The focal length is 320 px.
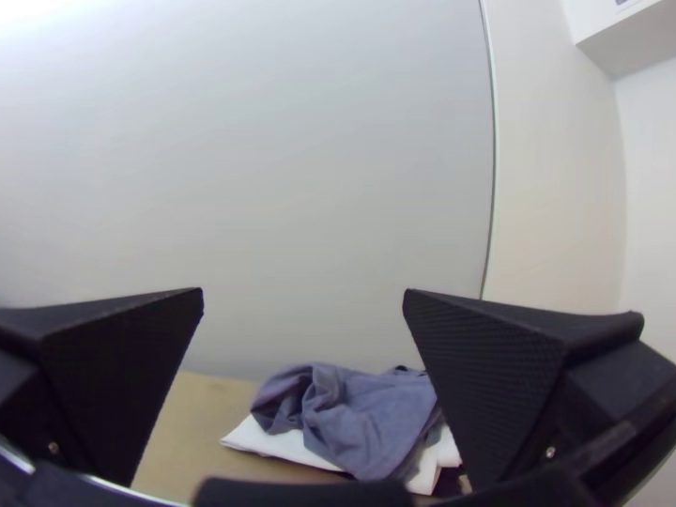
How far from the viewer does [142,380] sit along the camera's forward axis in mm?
65

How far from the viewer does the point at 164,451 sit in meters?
0.291

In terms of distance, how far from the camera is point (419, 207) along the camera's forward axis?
695 mm

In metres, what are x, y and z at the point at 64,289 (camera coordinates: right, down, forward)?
(-0.555, 0.096, 0.485)

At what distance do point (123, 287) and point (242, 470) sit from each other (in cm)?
42.5

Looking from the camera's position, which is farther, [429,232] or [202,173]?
[429,232]

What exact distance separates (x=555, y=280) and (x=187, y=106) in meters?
1.091

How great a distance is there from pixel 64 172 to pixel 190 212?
12.03 inches

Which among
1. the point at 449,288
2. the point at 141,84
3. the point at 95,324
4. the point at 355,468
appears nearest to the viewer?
the point at 95,324

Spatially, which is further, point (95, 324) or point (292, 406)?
point (292, 406)

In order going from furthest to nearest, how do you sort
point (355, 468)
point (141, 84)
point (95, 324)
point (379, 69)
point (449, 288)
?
point (449, 288) > point (379, 69) > point (141, 84) > point (355, 468) > point (95, 324)

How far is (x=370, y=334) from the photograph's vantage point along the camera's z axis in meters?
0.680

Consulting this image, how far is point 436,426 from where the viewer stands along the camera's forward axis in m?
0.322

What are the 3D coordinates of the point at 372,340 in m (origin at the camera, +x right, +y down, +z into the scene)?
(0.076, 0.189, 0.682)

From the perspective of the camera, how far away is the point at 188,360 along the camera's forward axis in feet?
1.868

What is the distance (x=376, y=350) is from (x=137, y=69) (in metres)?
0.795

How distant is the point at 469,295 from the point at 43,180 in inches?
40.16

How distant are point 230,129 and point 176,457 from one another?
0.561 meters

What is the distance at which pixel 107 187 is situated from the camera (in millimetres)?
504

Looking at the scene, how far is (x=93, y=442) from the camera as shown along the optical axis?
0.147ft

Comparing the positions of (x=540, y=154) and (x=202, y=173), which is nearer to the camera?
(x=202, y=173)

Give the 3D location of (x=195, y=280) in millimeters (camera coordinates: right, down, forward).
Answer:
(-267, 56, 570)

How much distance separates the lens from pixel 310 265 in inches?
24.94
